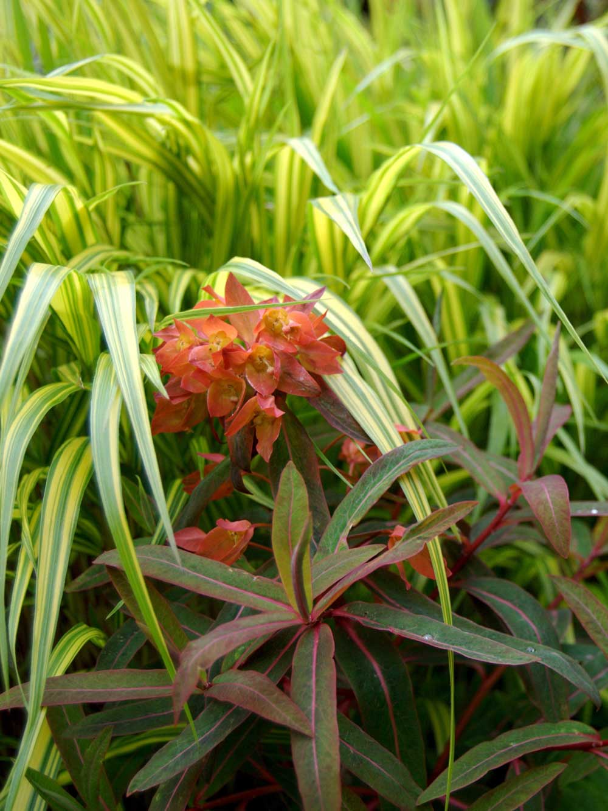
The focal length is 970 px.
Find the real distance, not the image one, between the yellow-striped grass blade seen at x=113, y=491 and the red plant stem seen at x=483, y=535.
7.2 in
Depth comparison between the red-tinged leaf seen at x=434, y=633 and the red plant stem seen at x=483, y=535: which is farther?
the red plant stem
